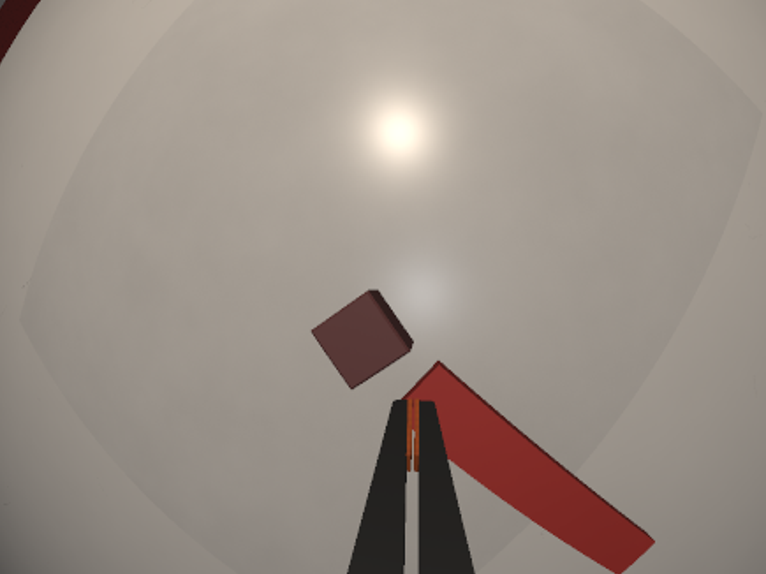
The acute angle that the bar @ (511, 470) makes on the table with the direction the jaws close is 41 degrees.
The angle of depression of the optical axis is 83 degrees.
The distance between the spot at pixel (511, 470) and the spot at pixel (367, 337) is 9.0 cm.
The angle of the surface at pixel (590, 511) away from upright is 90 degrees.
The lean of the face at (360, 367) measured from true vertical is 90 degrees.
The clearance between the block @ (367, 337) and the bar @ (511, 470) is 1.4 cm.
